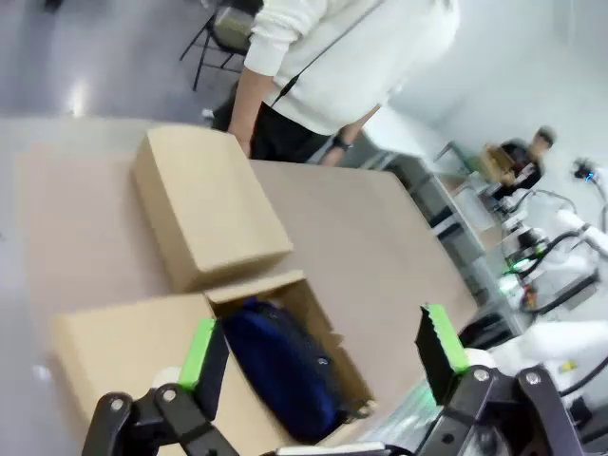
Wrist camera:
Q: Give me the depth of the spot at (143,45). In feet, please. Leave out the unit.
A: 6.3
Q: Between the spot at (287,347) and the spot at (560,129), which is at greater depth?
A: spot at (560,129)
Q: Camera-wise, the spot at (125,249) or the spot at (522,85), which is closer?
A: spot at (125,249)
